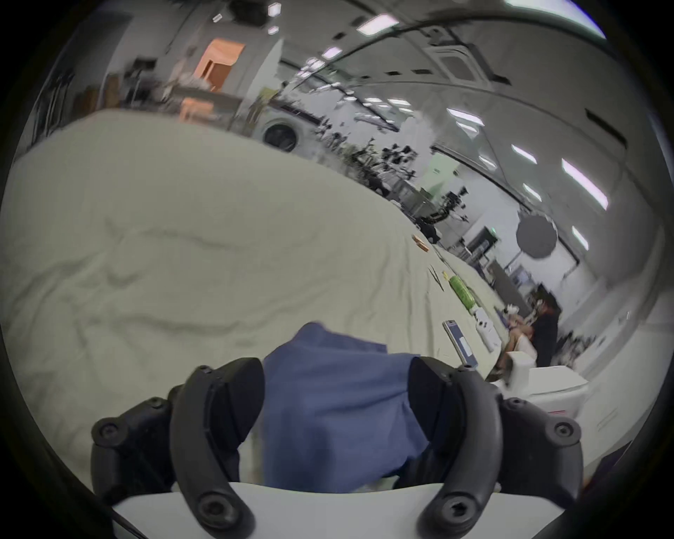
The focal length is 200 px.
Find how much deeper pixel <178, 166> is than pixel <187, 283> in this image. Looks like 13.2 centimetres.
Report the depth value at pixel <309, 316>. It's about 26.8 centimetres away.
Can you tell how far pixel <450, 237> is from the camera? Estimated at 469.6 centimetres.
